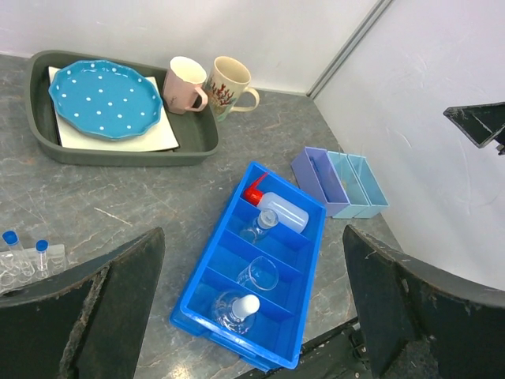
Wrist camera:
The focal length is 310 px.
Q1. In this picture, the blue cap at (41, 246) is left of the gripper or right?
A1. left

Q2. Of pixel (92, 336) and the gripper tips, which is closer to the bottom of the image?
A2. pixel (92, 336)

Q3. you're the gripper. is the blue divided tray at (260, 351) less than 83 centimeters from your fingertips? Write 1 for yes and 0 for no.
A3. 1

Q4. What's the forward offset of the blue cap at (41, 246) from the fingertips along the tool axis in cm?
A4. 11.1 centimeters

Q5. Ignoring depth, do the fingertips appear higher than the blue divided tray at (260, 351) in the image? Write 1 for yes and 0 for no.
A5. 1

